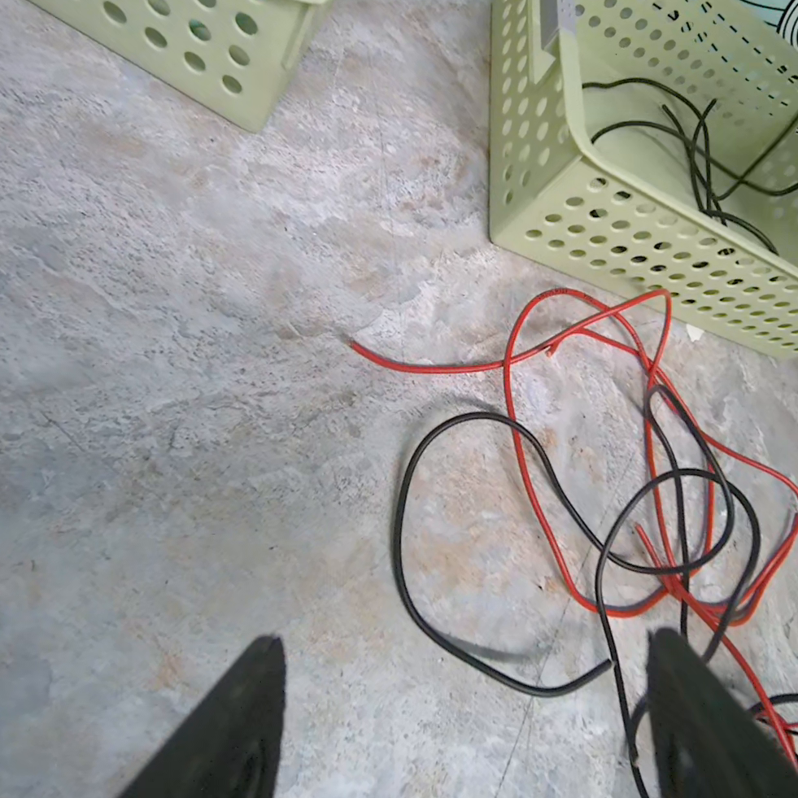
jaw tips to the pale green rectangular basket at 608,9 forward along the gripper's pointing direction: 38 cm
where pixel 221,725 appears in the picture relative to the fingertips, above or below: below
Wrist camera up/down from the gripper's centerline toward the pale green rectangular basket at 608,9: up
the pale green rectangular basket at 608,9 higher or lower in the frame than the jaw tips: higher
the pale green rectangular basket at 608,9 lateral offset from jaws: 10 cm to the right
